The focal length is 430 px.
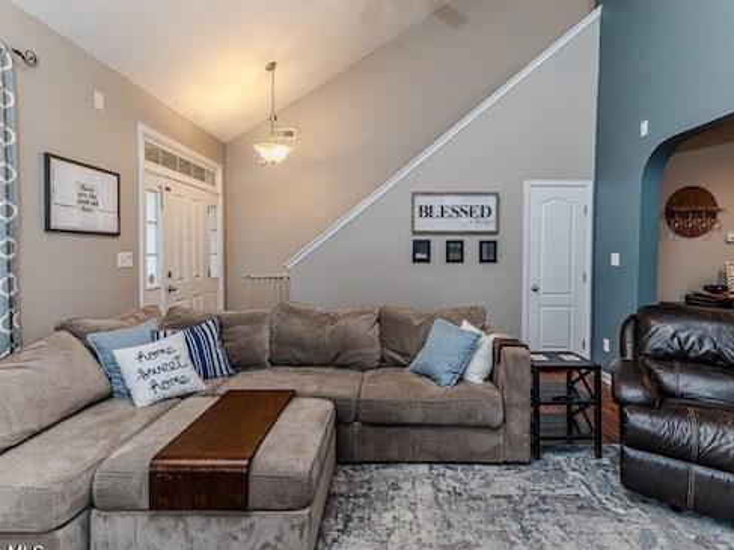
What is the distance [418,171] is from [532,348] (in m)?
2.31

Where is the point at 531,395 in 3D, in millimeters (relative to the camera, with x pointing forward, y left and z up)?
(2700, -1044, -758)

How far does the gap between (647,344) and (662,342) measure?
8 cm

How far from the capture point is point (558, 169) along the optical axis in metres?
4.50

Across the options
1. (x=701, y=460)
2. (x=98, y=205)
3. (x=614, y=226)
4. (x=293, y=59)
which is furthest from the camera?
(x=293, y=59)

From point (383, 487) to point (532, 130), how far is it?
379cm

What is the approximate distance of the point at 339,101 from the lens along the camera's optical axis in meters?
5.87

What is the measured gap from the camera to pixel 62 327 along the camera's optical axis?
2.75 metres

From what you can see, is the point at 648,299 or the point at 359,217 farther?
the point at 359,217

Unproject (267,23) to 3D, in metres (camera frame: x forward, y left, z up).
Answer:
(4.10, 0.95, 2.43)

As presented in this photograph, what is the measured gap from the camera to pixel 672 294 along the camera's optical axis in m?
4.67

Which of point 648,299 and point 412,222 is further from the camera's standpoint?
point 412,222

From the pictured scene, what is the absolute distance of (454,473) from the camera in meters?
2.55

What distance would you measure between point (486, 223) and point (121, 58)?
12.0 ft

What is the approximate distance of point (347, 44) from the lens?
17.3 ft

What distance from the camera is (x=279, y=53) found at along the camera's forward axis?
4.68 metres

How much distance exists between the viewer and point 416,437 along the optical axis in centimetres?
266

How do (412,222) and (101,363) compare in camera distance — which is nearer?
(101,363)

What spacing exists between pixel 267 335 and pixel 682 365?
108 inches

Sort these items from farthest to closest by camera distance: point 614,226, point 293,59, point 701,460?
point 293,59, point 614,226, point 701,460

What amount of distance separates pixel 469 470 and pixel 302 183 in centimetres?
450

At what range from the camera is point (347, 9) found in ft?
15.2

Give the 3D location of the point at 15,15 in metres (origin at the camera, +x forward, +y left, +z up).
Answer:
(2.66, 2.13, 1.58)
